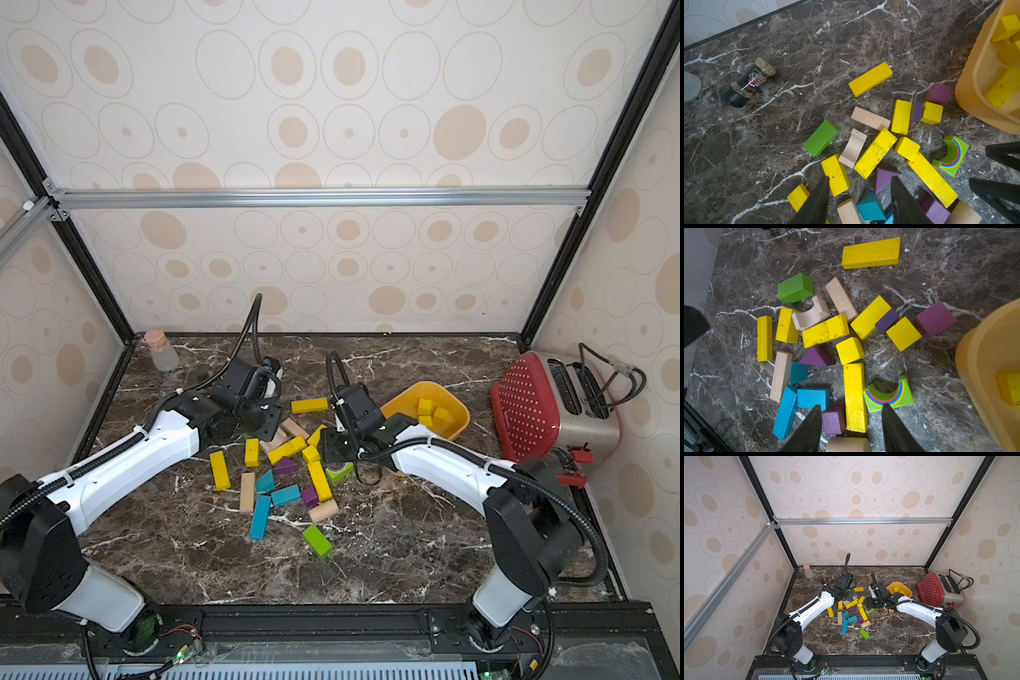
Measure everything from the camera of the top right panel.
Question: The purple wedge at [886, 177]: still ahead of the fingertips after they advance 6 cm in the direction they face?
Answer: yes

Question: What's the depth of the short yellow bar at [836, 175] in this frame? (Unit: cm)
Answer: 21.7 cm

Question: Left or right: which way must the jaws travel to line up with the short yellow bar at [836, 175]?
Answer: left

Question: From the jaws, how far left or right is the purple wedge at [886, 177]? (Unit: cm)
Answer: right: 4.4 cm

